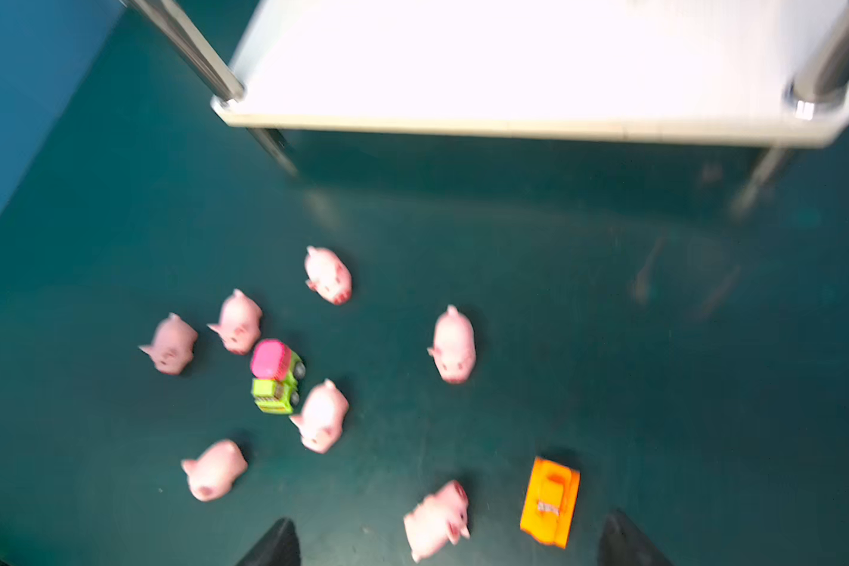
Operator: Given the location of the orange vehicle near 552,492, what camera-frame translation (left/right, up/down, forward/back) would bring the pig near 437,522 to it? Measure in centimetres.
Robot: Right by 7.1 cm / up by 2.1 cm / back by 0.8 cm
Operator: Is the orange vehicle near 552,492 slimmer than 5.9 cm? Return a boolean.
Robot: True
